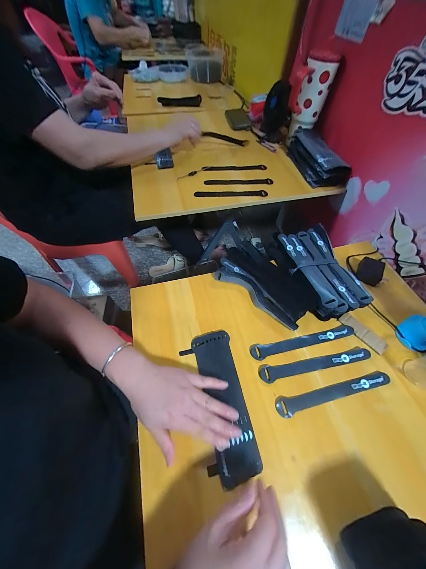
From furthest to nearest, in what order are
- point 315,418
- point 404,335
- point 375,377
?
point 404,335 > point 375,377 > point 315,418

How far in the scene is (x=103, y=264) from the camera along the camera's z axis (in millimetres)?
1124

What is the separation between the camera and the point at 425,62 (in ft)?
1.523

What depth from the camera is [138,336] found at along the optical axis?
1.217 ft

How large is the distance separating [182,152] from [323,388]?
30.93 inches

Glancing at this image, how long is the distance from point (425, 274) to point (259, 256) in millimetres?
409

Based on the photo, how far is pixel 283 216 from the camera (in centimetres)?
129.5

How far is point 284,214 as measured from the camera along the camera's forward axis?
1.280 m

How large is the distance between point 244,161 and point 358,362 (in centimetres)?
71.0

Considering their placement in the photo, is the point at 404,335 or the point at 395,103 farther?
the point at 395,103

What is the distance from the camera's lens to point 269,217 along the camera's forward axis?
1319 mm

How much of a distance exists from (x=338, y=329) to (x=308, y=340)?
69mm

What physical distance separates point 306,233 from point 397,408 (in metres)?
0.371

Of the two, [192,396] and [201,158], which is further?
[201,158]

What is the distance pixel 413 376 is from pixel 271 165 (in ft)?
2.218

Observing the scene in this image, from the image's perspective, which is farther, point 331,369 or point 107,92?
point 107,92

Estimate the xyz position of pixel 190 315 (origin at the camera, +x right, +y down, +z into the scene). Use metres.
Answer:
(-0.045, 0.061, 0.392)

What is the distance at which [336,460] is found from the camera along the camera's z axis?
285 millimetres

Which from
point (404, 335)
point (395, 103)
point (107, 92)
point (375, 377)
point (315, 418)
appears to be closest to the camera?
point (315, 418)

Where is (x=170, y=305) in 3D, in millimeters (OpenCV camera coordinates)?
(-87, 43, 408)

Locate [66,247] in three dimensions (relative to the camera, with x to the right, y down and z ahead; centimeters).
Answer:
(-58.5, -14.6, 79.1)

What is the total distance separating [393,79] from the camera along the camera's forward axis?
1.753 ft

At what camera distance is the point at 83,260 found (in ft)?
3.825
